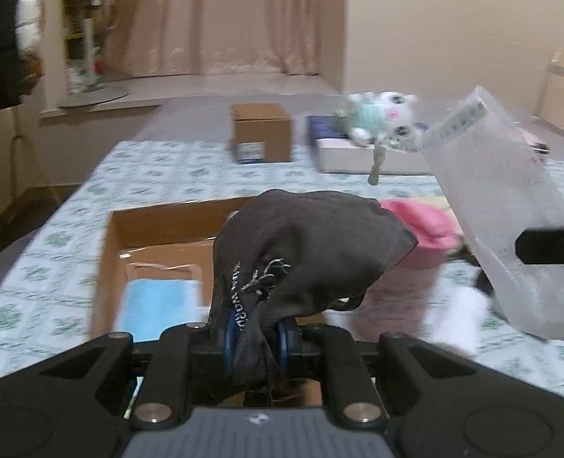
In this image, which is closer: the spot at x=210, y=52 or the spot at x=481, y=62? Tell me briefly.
The nearer one is the spot at x=481, y=62.
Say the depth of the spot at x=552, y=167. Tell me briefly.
Its depth is about 0.909m.
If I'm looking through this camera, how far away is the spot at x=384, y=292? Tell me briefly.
0.343m, roughly.
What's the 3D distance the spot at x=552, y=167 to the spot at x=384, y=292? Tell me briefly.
Straight line: 1.000m.
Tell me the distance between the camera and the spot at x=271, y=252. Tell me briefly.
About 0.152m.
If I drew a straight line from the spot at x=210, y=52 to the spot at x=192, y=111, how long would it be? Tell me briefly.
That's roughly 1.144m.
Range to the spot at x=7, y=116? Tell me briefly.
I'd say 1.197m.
